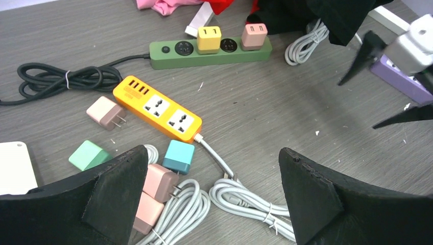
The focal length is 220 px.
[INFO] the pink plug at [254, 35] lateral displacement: Right: 0.073 m.
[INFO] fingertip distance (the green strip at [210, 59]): 0.322 m.
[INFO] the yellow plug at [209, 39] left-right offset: Left: 0.009 m.
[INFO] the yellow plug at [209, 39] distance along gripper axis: 0.283 m.
